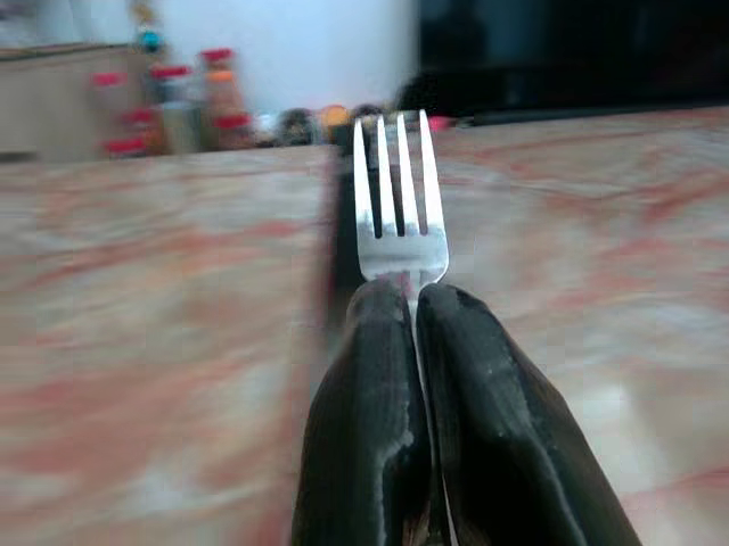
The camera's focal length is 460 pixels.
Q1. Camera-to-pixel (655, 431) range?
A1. Approximately 8.1 in.

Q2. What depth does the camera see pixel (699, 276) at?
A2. Approximately 12.1 in.

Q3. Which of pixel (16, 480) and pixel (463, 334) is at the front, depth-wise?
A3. Pixel (463, 334).

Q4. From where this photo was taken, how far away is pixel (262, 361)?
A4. Approximately 10.7 in.

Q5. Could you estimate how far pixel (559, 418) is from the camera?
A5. Approximately 2.4 in.

